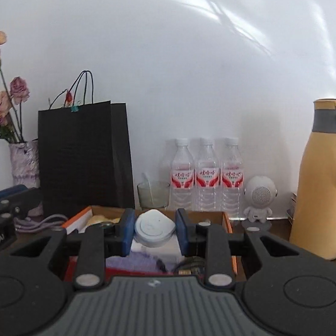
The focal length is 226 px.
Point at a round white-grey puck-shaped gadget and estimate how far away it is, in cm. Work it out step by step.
Pixel: (154, 228)
Endpoints: (136, 219), (170, 240)
Size in the image = sqrt((170 - 136)**2 + (240 - 219)**2) = 40 px
Physical size ~ 2.3 cm
Depth = focal length * physical size / size in the image = 226 * 2.3 / 40 = 13.0 cm
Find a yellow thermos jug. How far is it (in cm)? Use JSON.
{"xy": [327, 185], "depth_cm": 32.3}
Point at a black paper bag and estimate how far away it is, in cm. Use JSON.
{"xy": [84, 155], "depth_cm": 55.2}
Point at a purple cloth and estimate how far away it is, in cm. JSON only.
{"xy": [130, 264], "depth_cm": 37.8}
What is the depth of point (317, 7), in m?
0.421
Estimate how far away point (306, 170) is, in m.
0.372
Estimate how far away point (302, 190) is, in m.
0.385
